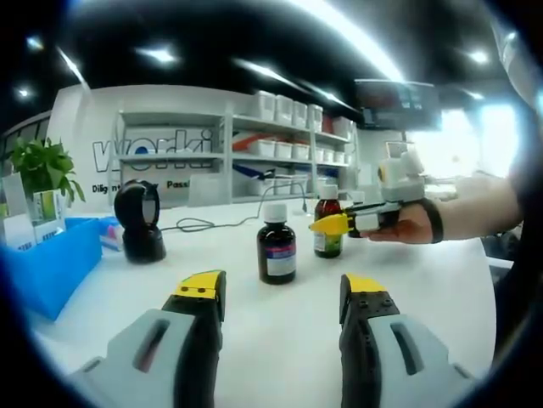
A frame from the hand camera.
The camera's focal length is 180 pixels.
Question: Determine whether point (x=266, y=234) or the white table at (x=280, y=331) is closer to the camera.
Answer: The white table at (x=280, y=331)

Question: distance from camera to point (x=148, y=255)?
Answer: Approx. 25.5 centimetres

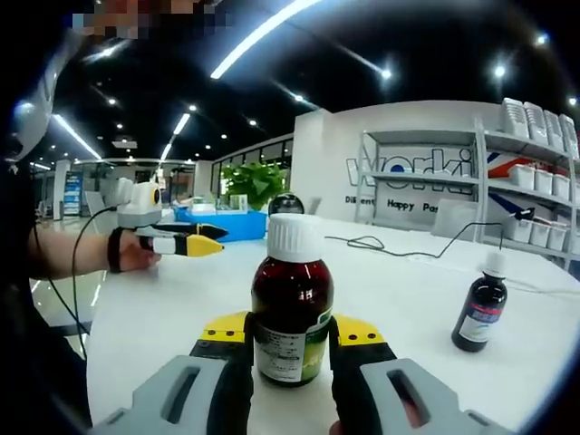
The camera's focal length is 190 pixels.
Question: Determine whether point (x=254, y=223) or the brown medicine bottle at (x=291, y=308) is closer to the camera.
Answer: The brown medicine bottle at (x=291, y=308)

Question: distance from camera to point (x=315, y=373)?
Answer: Approx. 9.9 centimetres

